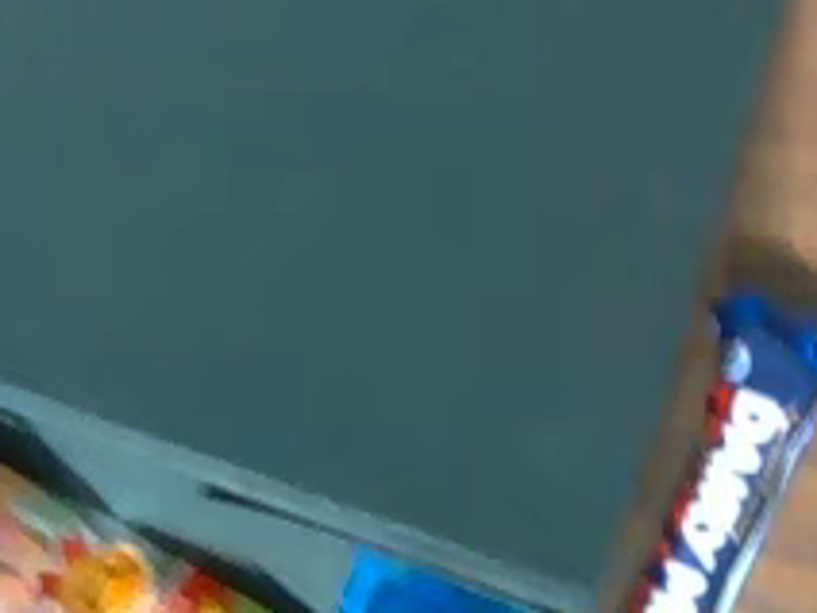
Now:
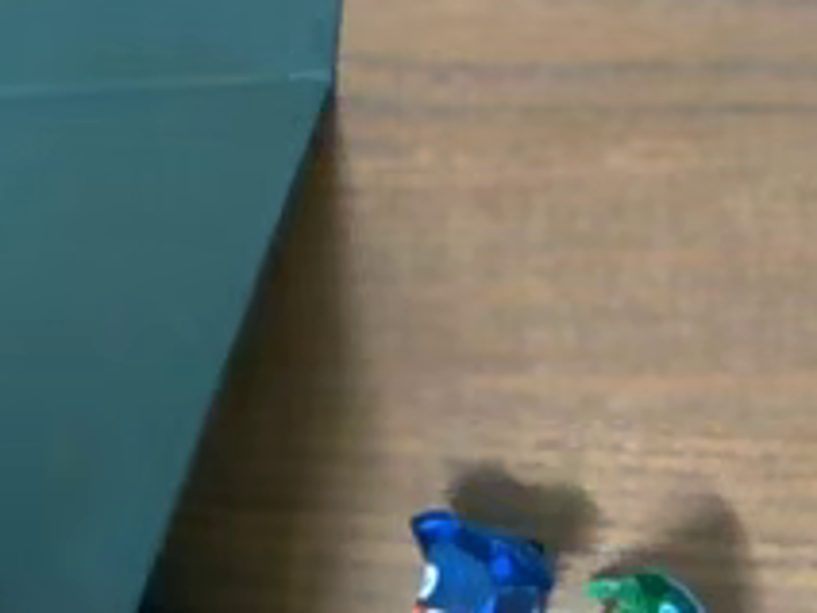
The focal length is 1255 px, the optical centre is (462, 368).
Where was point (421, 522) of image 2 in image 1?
[727, 304]
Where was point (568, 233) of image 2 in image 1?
out of view
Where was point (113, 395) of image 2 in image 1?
[433, 138]
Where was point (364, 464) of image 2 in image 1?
hidden
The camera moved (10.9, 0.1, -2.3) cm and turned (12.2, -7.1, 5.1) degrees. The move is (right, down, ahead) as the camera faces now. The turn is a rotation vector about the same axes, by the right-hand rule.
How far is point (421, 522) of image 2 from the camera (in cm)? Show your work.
In image 1: (727, 304)
Lens distortion: small
With the camera's turn undone = (727, 304) rotated by (-12.2, 7.1, -5.1) degrees = (904, 544)
Parallax in x = 904 − 421 = 483 px
Pixels from centre = 904 − 462 = 442 px
Depth = (focal length × move right − pixels from centre × move ahead) ÷ parallax = (1255 × 10.9 − 442 × (-2.3)) ÷ 483 = (13679.5 − (-1016.6)) ÷ 483 = 14696.1 ÷ 483 = 30.4 cm
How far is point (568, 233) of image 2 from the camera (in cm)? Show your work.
In image 1: out of view, so can't triangulate
Depth ≈ 32.7 cm
